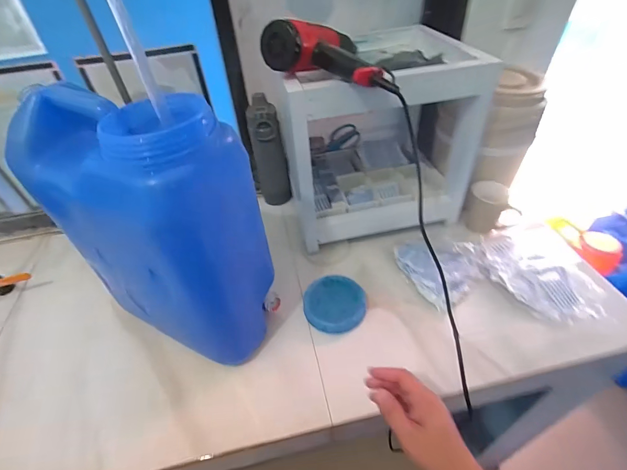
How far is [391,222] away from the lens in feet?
2.440

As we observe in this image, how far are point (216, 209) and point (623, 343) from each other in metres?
0.707

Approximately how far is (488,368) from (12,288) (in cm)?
97.6

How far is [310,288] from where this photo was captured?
656 millimetres

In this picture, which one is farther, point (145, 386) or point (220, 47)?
point (220, 47)

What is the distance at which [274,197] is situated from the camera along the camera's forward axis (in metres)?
0.887

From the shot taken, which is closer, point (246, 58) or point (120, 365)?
point (120, 365)

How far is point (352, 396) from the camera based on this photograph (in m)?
0.522

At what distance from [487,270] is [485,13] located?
55.8 cm

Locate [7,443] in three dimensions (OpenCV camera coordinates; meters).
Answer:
(-0.470, 0.320, 0.511)

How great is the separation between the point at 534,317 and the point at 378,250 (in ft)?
1.011

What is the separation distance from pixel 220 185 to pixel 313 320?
1.110ft

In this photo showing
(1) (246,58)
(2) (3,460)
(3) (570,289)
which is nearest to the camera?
(2) (3,460)

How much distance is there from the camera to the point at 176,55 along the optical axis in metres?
0.675

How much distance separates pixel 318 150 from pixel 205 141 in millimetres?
563

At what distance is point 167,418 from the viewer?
0.533 m

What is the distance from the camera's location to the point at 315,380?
55.7 cm

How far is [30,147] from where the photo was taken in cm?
41.2

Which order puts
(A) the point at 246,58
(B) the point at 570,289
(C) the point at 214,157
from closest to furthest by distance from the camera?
(C) the point at 214,157, (B) the point at 570,289, (A) the point at 246,58

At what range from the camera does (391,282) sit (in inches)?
26.90

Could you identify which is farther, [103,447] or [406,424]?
[103,447]

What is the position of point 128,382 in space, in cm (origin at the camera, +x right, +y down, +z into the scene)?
(-31.5, 25.1, 56.7)

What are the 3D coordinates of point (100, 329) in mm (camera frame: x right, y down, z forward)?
(-413, 183, 645)
